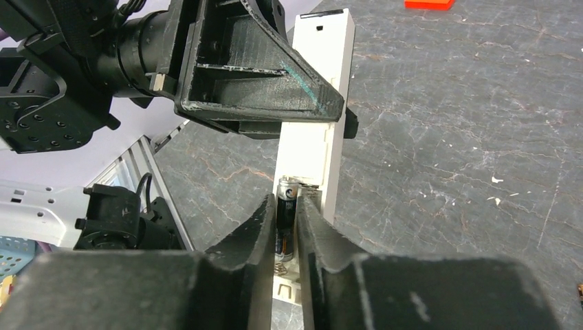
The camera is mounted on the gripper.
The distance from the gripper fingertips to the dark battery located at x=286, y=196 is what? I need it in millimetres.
7mm
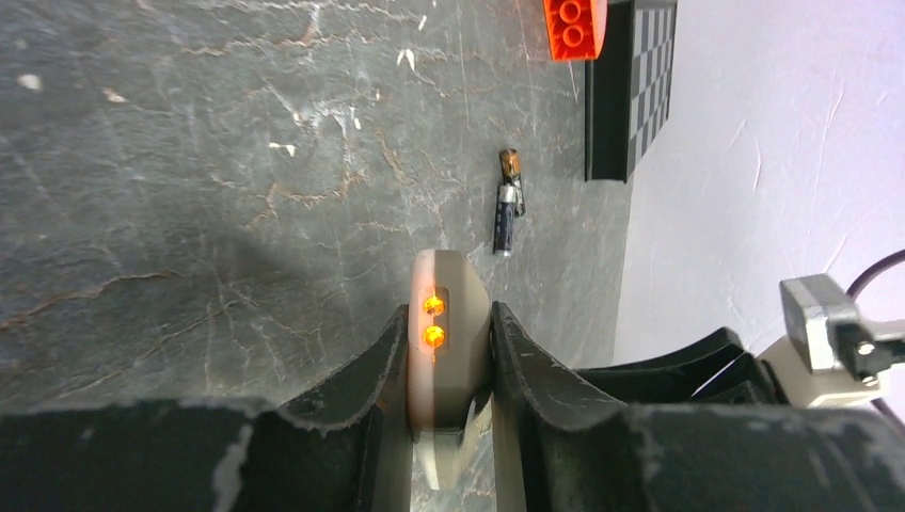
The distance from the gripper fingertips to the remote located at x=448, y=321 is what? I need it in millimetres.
35mm
